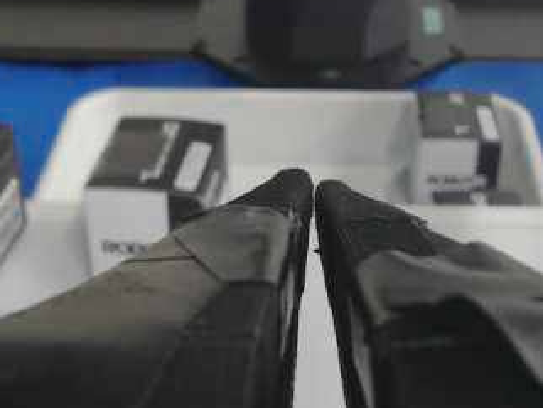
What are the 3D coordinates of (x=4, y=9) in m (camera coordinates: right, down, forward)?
(-0.206, -0.151, 0.839)

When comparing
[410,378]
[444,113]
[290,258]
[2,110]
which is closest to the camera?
[410,378]

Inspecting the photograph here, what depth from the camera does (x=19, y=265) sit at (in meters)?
0.46

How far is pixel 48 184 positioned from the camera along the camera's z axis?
55.7 cm

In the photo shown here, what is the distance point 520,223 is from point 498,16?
41.3 centimetres

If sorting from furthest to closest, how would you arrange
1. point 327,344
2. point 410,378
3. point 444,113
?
point 444,113 → point 327,344 → point 410,378

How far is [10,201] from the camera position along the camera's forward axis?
1.526 feet

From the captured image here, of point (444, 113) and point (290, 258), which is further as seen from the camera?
point (444, 113)

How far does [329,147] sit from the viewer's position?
0.63 meters

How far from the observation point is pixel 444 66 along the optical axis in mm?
739

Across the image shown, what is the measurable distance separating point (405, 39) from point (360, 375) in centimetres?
67.1

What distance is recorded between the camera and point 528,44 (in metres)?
0.79

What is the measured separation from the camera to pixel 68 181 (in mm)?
569

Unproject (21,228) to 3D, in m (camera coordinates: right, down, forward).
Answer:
(-0.109, 0.010, 0.478)

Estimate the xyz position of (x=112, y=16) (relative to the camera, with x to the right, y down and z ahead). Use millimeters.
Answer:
(-123, -145, 831)

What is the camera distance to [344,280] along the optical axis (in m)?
0.09

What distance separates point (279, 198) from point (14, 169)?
36.7cm

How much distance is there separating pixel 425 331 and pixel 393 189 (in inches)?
21.60

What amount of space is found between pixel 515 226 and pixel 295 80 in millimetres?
274

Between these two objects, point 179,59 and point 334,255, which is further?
point 179,59

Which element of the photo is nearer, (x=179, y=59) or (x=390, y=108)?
(x=390, y=108)

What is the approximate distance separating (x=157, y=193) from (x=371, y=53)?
330 millimetres

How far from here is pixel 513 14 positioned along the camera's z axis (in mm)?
840
